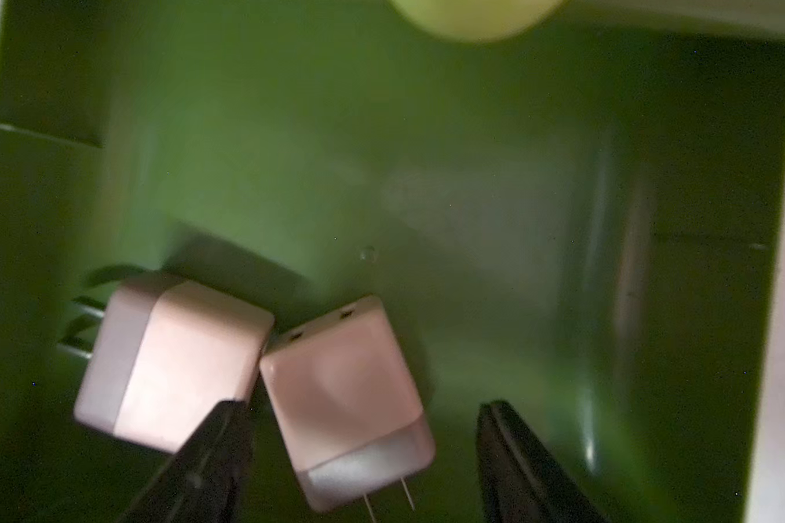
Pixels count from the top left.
Along the tool axis, the pinkish-beige plug sits beyond the tool tip by 1.6 centimetres.
Relative to the jaws, the side-to-side position of the pinkish-beige plug is 0.9 centimetres left.
